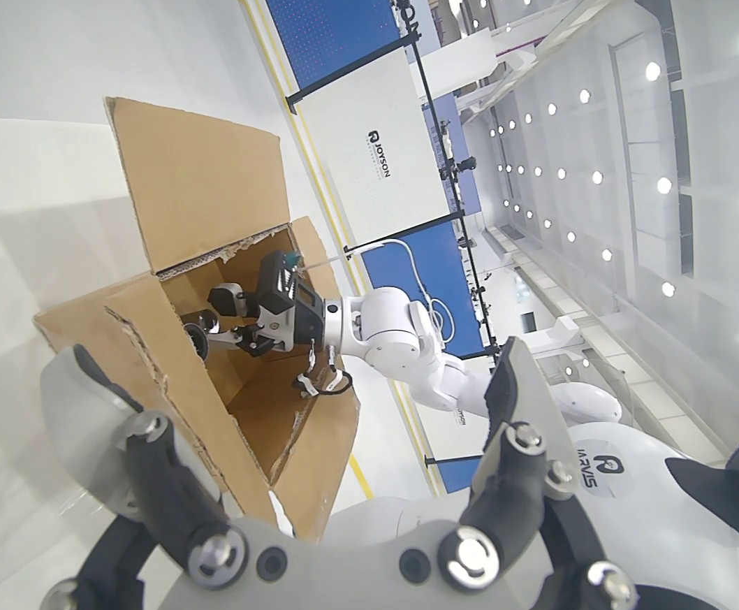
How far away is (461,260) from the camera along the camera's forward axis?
3.27 m

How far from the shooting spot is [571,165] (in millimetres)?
6341

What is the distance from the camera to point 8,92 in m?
0.84

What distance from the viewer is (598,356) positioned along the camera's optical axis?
19.975 ft

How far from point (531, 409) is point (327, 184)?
3255 millimetres

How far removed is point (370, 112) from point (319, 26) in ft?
2.46

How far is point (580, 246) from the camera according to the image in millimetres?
6658

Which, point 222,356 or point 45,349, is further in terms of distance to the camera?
point 222,356

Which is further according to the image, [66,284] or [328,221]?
[328,221]

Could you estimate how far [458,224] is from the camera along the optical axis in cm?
318.9

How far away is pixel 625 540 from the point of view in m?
0.34

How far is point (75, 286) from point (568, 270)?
804.9 cm

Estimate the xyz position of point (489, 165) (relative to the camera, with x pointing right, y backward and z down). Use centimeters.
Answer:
(263.4, -769.0, -305.6)

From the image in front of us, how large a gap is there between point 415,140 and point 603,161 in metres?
4.47

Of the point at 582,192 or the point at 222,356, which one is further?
the point at 582,192

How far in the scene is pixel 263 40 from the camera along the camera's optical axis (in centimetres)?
274.9

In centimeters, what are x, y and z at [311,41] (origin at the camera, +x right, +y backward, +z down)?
(-45.9, -271.1, -211.3)

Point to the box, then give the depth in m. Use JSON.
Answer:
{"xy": [197, 184], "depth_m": 0.295}
